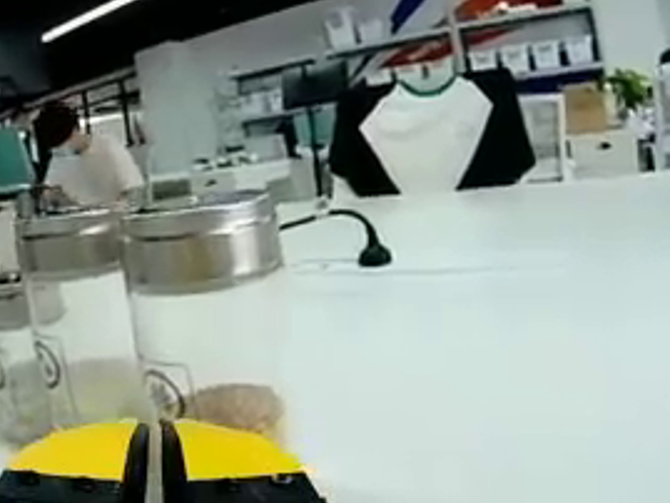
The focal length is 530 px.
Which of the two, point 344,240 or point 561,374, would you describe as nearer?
point 561,374

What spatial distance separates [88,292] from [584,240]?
525 mm

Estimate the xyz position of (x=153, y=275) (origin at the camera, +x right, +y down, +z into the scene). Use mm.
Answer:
(-56, 8, 155)

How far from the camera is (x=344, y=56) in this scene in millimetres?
5209

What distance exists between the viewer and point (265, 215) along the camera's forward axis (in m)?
0.164

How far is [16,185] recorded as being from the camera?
172.5 cm

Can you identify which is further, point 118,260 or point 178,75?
point 178,75

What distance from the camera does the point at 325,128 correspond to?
4.099m

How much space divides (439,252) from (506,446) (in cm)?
38.3

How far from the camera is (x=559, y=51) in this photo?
4.374m

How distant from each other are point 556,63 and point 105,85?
4.617 metres

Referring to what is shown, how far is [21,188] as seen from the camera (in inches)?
68.36

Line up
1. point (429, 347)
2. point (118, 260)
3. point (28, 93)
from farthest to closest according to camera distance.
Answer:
point (28, 93) → point (429, 347) → point (118, 260)

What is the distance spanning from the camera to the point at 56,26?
153.57 inches

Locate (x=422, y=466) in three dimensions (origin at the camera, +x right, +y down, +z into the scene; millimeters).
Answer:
(44, 93, 217)

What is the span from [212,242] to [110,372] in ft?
0.269

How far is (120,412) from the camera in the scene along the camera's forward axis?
196 millimetres
